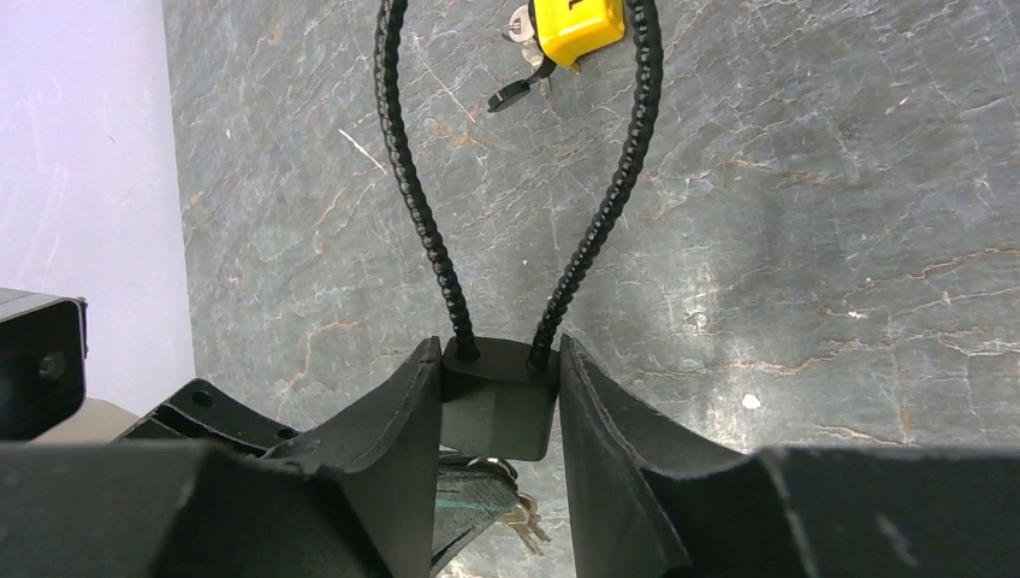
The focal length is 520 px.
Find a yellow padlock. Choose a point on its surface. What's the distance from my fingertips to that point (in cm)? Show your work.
Where the fingertips would meet: at (503, 350), depth ≈ 14.9 cm
Yellow padlock: at (597, 27), depth ≈ 23.3 cm
Forward = object depth − fingertip depth = 23.3 − 14.9 = 8.4 cm
Right of the fingertips ≈ 4.2 cm
Down from the fingertips ≈ -13.6 cm
Total distance = √(forward² + right² + down²) = √(8.4² + 4.2² + (-13.6)²) = 16.5 cm
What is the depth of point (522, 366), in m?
0.144
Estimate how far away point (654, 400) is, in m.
0.252
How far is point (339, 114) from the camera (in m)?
0.400
